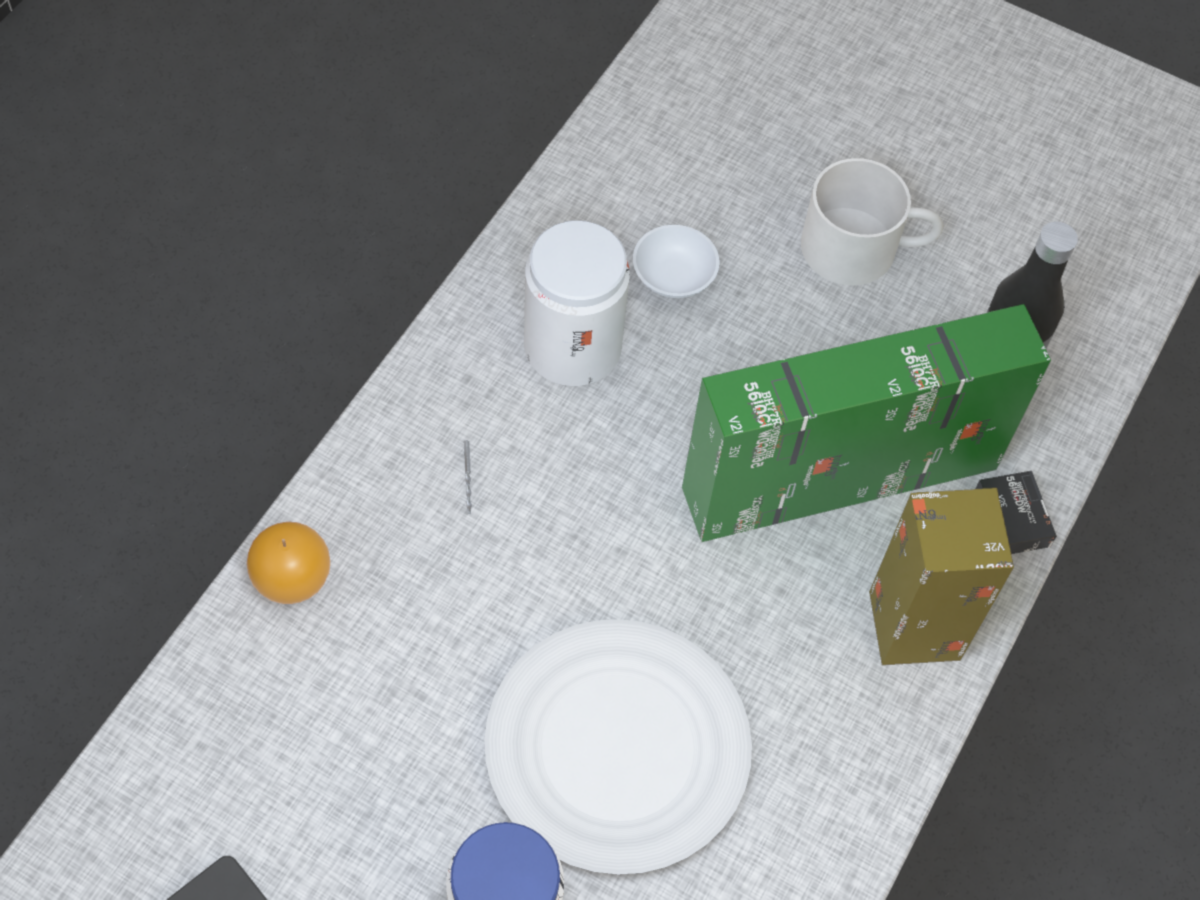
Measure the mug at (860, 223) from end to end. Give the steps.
Real size ~ 11.6 cm
Edge pixels: (814, 270), (903, 181)
Apparent size = sqrt((903 - 814)**2 + (270 - 181)**2) = 126 px
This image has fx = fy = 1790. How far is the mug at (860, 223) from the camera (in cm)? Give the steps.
Depth = focal length * real size / apparent size = 1790 * 11.6 / 126 = 164.8 cm
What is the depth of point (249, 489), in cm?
233.2
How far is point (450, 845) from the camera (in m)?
1.42
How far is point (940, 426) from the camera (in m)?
1.49
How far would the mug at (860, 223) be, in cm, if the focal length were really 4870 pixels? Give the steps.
Depth = focal length * real size / apparent size = 4870 * 11.6 / 126 = 448.3 cm
